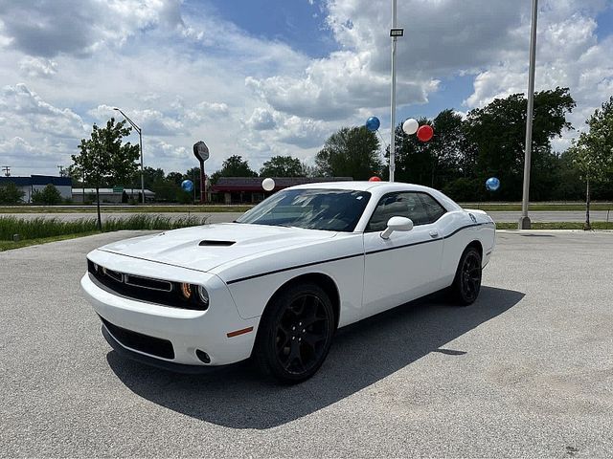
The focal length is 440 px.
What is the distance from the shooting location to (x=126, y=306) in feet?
9.48

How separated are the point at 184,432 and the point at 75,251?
9.01 metres

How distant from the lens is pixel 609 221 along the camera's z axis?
2077 cm

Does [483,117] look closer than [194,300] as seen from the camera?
No

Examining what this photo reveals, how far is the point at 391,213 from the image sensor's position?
420 centimetres

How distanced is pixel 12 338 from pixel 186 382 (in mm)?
2193

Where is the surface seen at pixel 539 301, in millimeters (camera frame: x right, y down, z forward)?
(2948, 914, 5547)

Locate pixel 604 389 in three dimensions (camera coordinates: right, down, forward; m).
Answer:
(2.10, 1.13, 3.09)

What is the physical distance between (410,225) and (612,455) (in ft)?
6.58

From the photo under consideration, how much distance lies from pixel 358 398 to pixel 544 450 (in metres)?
1.11

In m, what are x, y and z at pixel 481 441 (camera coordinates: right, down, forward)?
(0.97, 1.18, 2.45)

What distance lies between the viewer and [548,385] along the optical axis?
10.3 feet

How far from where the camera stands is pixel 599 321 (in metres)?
4.69

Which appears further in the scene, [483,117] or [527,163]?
[483,117]

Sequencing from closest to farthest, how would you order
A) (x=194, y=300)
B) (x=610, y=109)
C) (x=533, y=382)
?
(x=194, y=300)
(x=533, y=382)
(x=610, y=109)

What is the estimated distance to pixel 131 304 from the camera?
290cm

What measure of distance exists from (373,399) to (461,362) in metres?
1.03

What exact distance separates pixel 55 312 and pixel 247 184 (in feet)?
185

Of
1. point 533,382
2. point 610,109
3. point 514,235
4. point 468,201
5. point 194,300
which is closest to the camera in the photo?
point 194,300

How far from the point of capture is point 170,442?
2.44 metres

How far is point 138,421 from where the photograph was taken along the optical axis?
2.67 metres

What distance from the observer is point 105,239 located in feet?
41.3

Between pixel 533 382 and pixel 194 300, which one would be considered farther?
pixel 533 382
